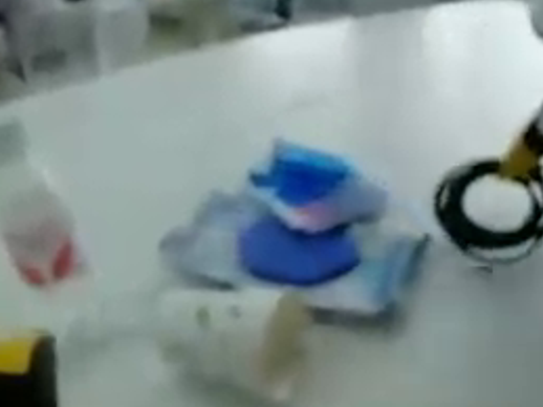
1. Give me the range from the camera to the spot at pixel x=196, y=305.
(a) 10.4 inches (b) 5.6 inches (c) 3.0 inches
a
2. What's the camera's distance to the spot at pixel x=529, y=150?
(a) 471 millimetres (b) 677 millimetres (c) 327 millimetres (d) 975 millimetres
c
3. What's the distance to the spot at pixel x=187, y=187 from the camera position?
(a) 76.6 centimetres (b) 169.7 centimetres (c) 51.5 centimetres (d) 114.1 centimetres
c
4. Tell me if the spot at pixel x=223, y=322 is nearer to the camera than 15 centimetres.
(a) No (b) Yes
a
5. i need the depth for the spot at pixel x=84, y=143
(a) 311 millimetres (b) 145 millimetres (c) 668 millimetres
c
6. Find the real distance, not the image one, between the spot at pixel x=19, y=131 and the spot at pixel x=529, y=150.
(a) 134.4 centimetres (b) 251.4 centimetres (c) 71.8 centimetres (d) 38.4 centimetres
d
